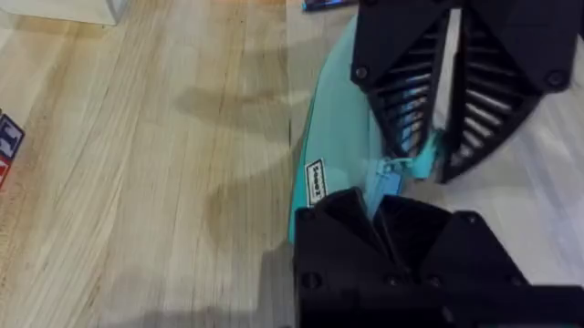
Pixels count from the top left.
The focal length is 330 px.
In terms of depth, which comes first from the camera: the point at (x=34, y=87) or the point at (x=167, y=17)? Reply in plain English.

Of the point at (x=34, y=87) and the point at (x=167, y=17), the shallower in depth is the point at (x=34, y=87).

depth from camera for the point at (x=532, y=242)
(in centimetres) Reply in plain English.

In this image, the depth of the point at (x=532, y=242) is roughly 28.3cm.

what depth is the point at (x=42, y=217) at
(in centimetres) Reply in plain English.

The point at (x=42, y=217) is at a depth of 25.4cm.

What is the direct line distance between the point at (x=532, y=242) and the point at (x=42, y=217) (centimetres)? Reply in plain English.

The point at (x=42, y=217) lies at a distance from the point at (x=532, y=242) of about 39.7cm.

Where along the depth axis is the point at (x=266, y=307), counting from the camera (centimetres)? Reply in plain English.

The point at (x=266, y=307) lies at roughly 24.0cm from the camera.

How far into the scene is the point at (x=36, y=129), counting from the camera (centimetres)? Reply in plain English.

From the viewpoint of this photo, the point at (x=36, y=129) is 28.8cm away.

Distance of the point at (x=197, y=215) from the lens (centimetres)? Reply in plain English.

The point at (x=197, y=215) sits 26.6cm from the camera.

